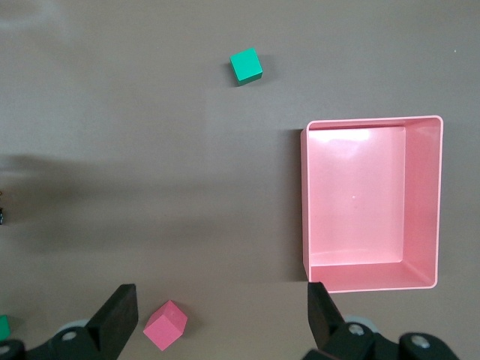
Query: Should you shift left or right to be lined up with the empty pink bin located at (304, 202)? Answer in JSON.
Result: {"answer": "right"}
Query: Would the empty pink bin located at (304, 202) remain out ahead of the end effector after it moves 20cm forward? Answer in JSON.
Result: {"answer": true}
